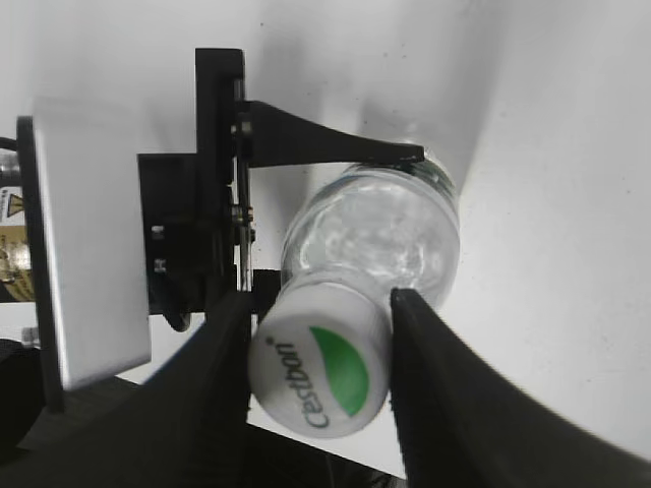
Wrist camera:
What's the camera depth reading for the cap seen at (x=320, y=371) (mm)? A rough figure will do.
103mm.
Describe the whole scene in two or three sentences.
A clear, rounded container with a pale round cap sits between black gripper parts above a plain, light-coloured surface. The cap carries a green leaf-like shape and dark lettering. On the left is a mechanism with black parts, metal rods and a white panel, and dark material fills the bottom left corner.
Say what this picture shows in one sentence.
It shows a close view of a clear container with a pale, logo-printed cap among the black parts of a gripper, over a light surface.
